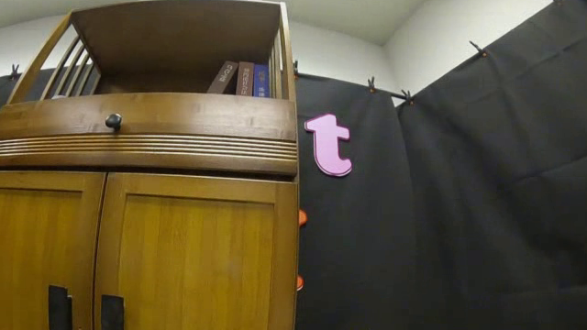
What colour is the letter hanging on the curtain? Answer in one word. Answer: Pink
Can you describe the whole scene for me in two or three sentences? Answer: A wooden cabinet with two doors, a drawer and an open shelf holding a few books stands on the left. Behind it and to the right, dark curtains are clipped up below a pale wall, and a pink letter "t" hangs on them. A couple of red-orange objects peek out beside the cabinet's right edge.
Does the books at pixel (246, 78) fall at a range of less than 60 centimetres from the camera? Answer: No.
What's the range from the camera to the cabinet at pixel (187, 288)? Roughly is fine. Answer: 35 centimetres.
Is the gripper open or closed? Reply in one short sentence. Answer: I can't tell for certain, as no complete gripper is clearly visible in the photo.
